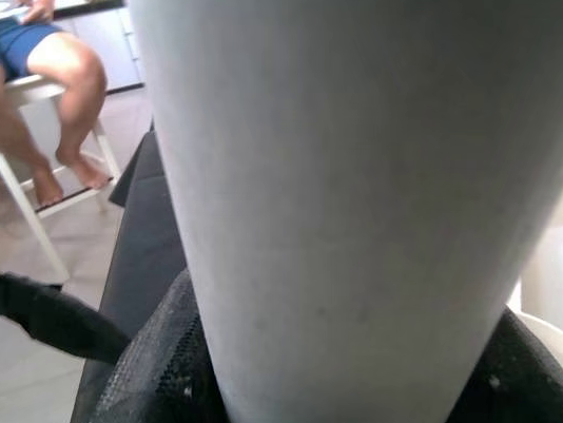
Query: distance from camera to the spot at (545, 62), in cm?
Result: 3.8 cm
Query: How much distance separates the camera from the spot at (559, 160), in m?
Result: 0.044 m
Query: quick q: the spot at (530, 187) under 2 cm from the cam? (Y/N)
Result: N
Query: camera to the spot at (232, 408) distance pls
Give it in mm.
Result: 63 mm
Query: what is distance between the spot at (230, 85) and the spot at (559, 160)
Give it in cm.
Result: 3.5 cm
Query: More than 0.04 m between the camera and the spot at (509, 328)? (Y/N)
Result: Y
